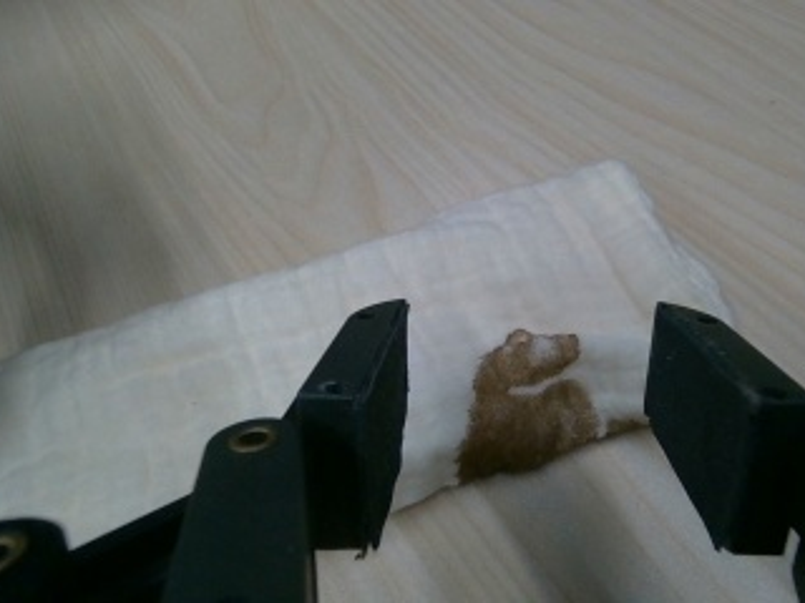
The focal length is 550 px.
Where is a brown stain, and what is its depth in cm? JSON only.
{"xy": [524, 425], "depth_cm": 13.6}
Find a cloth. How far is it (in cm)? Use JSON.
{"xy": [81, 423], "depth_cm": 14.7}
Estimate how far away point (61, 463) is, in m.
0.14
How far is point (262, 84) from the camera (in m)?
0.22
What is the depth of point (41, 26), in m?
0.25
